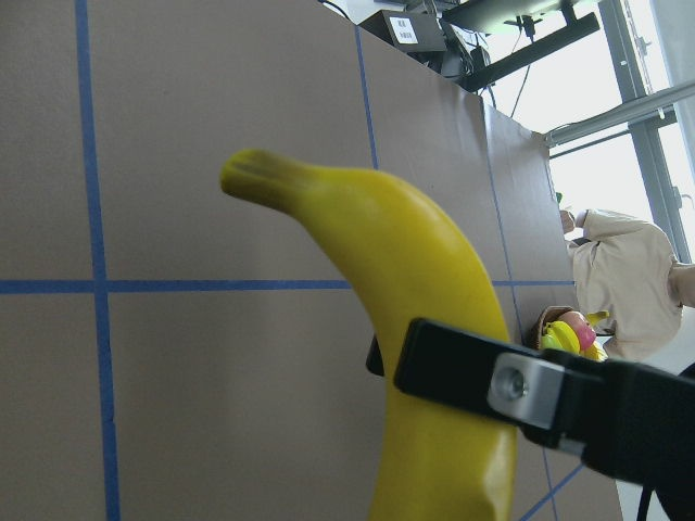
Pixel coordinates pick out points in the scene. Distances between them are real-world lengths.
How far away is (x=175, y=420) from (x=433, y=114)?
683 mm

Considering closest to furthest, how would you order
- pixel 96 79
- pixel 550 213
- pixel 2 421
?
pixel 2 421, pixel 96 79, pixel 550 213

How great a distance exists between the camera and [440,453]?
14.2 centimetres

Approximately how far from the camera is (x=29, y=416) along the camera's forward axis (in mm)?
339

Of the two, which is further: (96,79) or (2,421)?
(96,79)

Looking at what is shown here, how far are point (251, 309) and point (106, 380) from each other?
0.497ft

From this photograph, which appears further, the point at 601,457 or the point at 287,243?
the point at 287,243

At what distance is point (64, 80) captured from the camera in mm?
404

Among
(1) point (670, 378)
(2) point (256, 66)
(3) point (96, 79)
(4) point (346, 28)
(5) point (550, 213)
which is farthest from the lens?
(5) point (550, 213)

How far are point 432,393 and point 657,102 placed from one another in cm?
138.0

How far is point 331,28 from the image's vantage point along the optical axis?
0.70 meters

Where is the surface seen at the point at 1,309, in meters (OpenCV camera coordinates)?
(-0.234, 0.032, 0.339)

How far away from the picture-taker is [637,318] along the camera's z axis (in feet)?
6.64

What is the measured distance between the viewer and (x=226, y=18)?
55.4 centimetres

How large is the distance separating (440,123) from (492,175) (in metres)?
0.20

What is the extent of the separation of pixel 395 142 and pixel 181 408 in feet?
1.68

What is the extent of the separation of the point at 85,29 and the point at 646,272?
213.8cm

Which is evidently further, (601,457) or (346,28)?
(346,28)

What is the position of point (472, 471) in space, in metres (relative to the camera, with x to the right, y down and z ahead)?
(0.035, 0.058, 0.139)

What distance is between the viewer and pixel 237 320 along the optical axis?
1.585ft

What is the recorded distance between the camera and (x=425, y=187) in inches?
32.02

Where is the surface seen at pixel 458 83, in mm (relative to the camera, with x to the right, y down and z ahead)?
(258, -416, 1166)

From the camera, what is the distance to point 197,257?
464 mm
